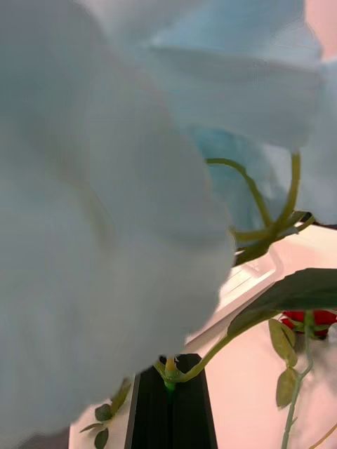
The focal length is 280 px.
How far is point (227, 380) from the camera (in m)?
0.459
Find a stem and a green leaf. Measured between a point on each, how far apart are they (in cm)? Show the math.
Stem: at (307, 330), depth ≈ 43.5 cm
Green leaf: at (287, 382), depth ≈ 40.3 cm
Difference across the image ≈ 8.0 cm
Depth difference = 43.5 - 40.3 = 3.2 cm
Straight-line distance = √(difference across the image² + depth difference²) = √(8.0² + 3.2²) = 8.6 cm
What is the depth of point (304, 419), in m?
0.353
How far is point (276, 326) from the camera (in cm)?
47.6
